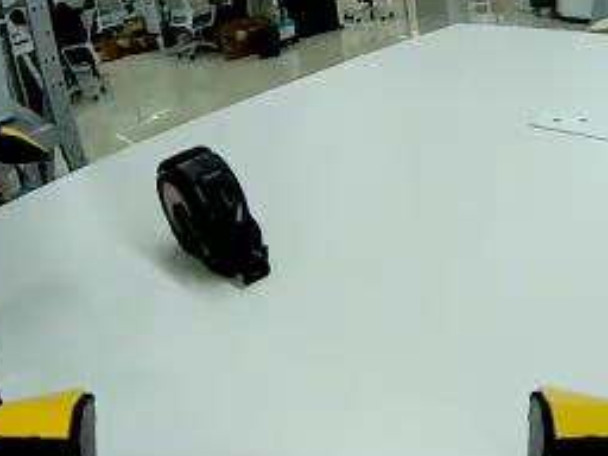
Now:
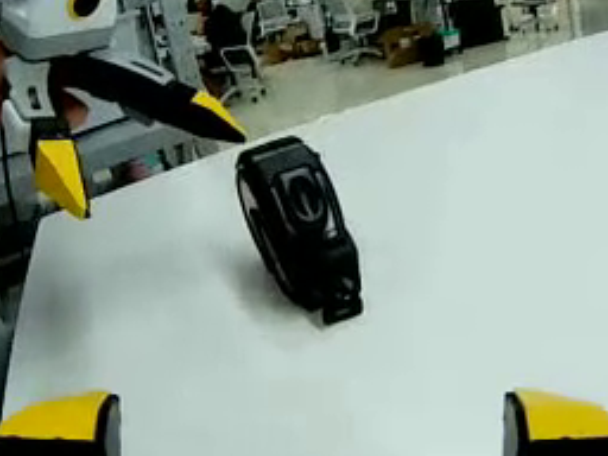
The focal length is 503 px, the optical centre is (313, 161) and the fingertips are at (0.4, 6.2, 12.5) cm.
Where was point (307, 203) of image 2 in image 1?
[225, 196]
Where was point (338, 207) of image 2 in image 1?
[243, 197]
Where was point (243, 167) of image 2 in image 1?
[166, 172]
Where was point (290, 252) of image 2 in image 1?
[213, 235]
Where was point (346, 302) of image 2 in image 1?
[257, 266]
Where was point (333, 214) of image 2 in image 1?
[241, 203]
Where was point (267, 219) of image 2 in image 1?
[192, 211]
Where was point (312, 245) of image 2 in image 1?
[229, 228]
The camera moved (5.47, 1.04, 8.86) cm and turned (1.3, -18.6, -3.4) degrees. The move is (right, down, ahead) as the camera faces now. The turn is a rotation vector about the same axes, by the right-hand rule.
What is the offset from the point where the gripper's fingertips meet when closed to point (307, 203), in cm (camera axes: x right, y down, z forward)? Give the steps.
In image 1: (225, 196)
Lens distortion: small
Without the rotation = (225, 196) rotated by (-1.3, 18.6, 3.4) degrees = (387, 207)
Parallax in x = 387 - 307 = 80 px
Pixels from centre = 387 - 313 = 74 px
Depth = (focal length * move right - pixels from centre * move ahead) / parallax = (503 * 5.47 - 74 * 8.86) / 80 = (2751.41 - 655.64) / 80 = 2095.77 / 80 = 26.2 cm
Right of the camera = (x - centre x) * depth / focal length = (307 - 313) * 26.2 / 503 = -0.3 cm
Down from the camera = (y - centre y) * depth / focal length = (203 - 161) * 26.2 / 503 = 2.2 cm
Offset = (right, down, depth) - fingertips = (-0.3, 2.2, 26.2) - (0.4, 6.2, 12.5) = (-0.7, -4.0, 13.7) cm
If I closed now, would that point be between the fingertips? no
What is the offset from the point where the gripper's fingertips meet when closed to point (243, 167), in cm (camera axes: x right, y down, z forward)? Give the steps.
In image 1: (166, 172)
Lens distortion: small
Without the rotation = (166, 172) rotated by (-1.3, 18.6, 3.4) degrees = (332, 179)
Parallax in x = 332 - 243 = 89 px
Pixels from centre = 332 - 313 = 19 px
Depth = (focal length * move right - pixels from centre * move ahead) / parallax = (503 * 5.47 - 19 * 8.86) / 89 = (2751.41 - 168.34) / 89 = 2583.07 / 89 = 29.0 cm
Right of the camera = (x - centre x) * depth / focal length = (243 - 313) * 29.0 / 503 = -4.0 cm
Down from the camera = (y - centre y) * depth / focal length = (167 - 161) * 29.0 / 503 = 0.3 cm
Offset = (right, down, depth) - fingertips = (-4.0, 0.3, 29.0) - (0.4, 6.2, 12.5) = (-4.4, -5.9, 16.5) cm
If I closed now, would that point be between the fingertips? no
